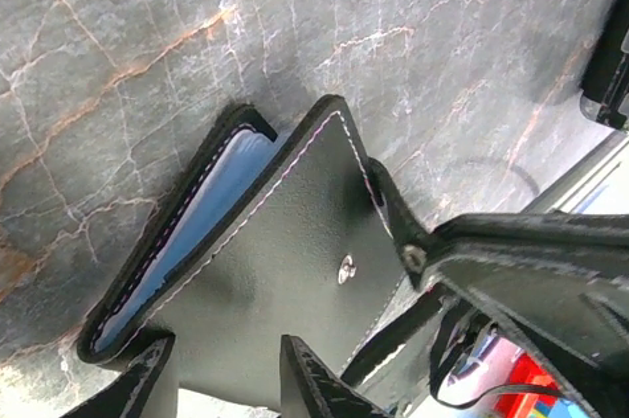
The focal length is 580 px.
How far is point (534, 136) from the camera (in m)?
0.329
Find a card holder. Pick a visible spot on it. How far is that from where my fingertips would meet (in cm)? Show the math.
Where the fingertips would meet: at (225, 347), depth ~ 14.9 cm
Card holder: at (264, 261), depth ~ 14.7 cm
Forward = object depth - fingertip depth = 14.7 - 14.9 = -0.2 cm
Right of the fingertips ~ 1.0 cm
Down from the fingertips ~ -2.2 cm
Distance = sqrt(forward**2 + right**2 + down**2) = sqrt((-0.2)**2 + 1.0**2 + (-2.2)**2) = 2.4 cm
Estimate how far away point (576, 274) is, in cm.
13.0
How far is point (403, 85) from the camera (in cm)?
18.7
